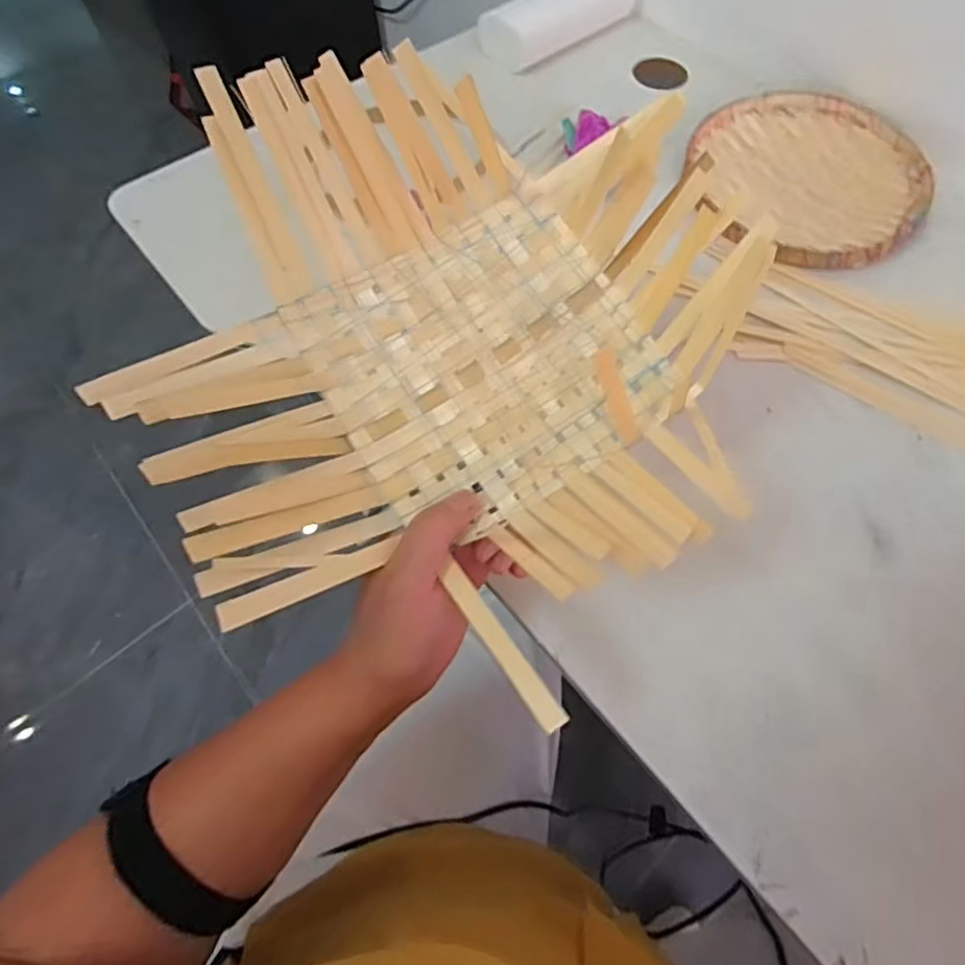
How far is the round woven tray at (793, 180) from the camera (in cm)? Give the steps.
Edge pixels: (683, 166), (932, 166)
Real size ≈ 23.1 cm
Size in pixels = 932 − 683 = 249 px
Focal length ≈ 630 px
Depth = focal length × real size ÷ size in pixels = 630 × 23.1 ÷ 249 = 58.4 cm
